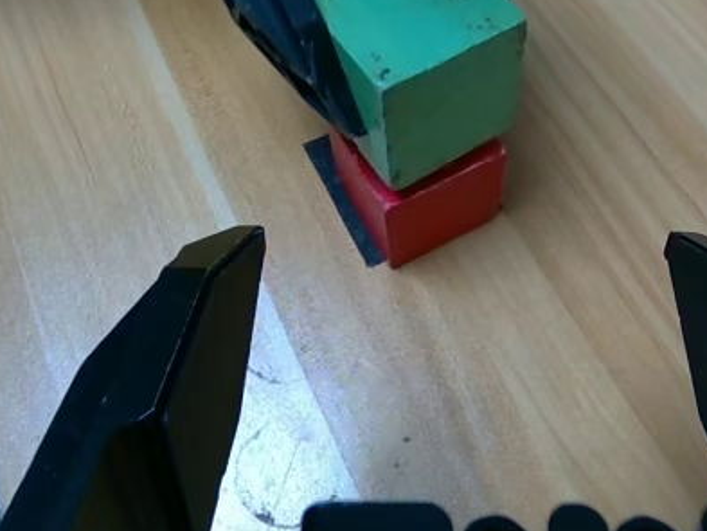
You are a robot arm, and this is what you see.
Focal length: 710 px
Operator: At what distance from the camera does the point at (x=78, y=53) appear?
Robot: 27.3 cm
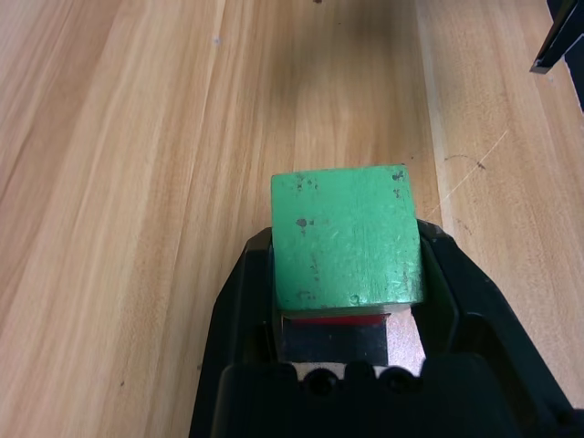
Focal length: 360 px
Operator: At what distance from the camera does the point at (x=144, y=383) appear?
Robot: 16.4 cm
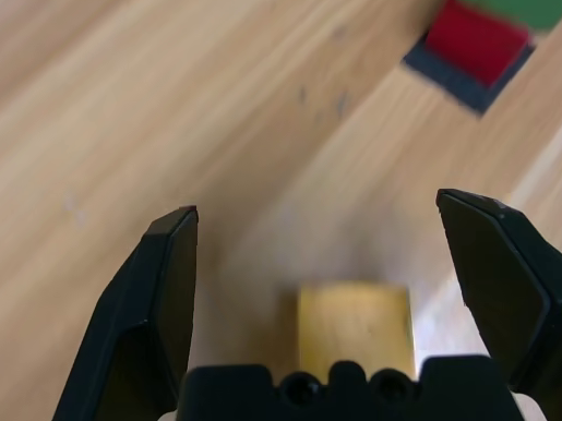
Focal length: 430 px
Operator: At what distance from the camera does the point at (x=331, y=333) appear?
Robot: 17.1 cm
